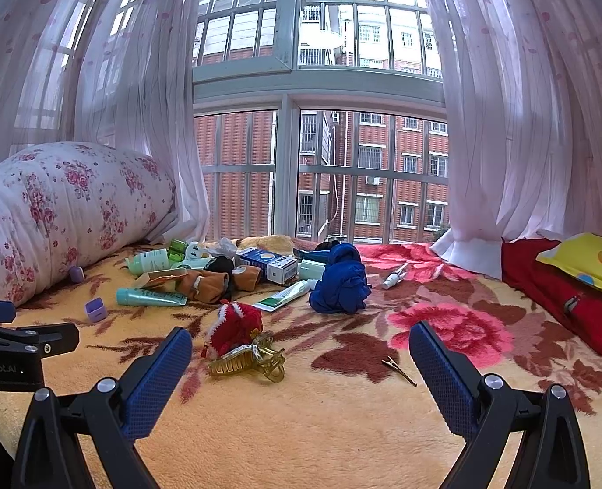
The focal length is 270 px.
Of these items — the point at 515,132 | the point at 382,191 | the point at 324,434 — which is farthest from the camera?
the point at 382,191

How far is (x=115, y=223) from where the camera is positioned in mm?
495

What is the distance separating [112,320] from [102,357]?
101mm

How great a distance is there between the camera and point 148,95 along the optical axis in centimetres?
61.7

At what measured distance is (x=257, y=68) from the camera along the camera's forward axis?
58.1 centimetres

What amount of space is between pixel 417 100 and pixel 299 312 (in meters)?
0.569

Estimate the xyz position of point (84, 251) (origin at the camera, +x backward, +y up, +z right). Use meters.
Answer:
(-0.420, -0.010, -0.444)

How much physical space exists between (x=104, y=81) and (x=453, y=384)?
1069 millimetres

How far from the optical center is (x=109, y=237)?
48.7 centimetres

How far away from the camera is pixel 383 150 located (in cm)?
75.0

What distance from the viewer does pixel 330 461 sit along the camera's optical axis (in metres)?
0.135

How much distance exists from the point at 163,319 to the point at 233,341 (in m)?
0.127

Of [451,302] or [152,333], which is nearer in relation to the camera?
[152,333]

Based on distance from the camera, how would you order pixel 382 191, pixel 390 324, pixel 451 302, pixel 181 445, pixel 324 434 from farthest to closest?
1. pixel 382 191
2. pixel 451 302
3. pixel 390 324
4. pixel 324 434
5. pixel 181 445

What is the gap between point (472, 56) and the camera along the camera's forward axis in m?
0.426

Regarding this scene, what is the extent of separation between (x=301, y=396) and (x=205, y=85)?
74.6 cm

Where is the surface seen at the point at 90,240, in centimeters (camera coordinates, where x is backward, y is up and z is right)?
(-42.6, 1.1, -42.9)

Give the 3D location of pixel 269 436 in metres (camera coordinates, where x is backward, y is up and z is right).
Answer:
(-0.159, -0.140, -0.023)

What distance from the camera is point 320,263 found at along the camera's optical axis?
1.704 feet

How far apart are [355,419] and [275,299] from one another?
24.2 centimetres

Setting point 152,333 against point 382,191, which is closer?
point 152,333

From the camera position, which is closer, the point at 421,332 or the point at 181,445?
the point at 421,332

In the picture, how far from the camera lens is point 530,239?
484 millimetres
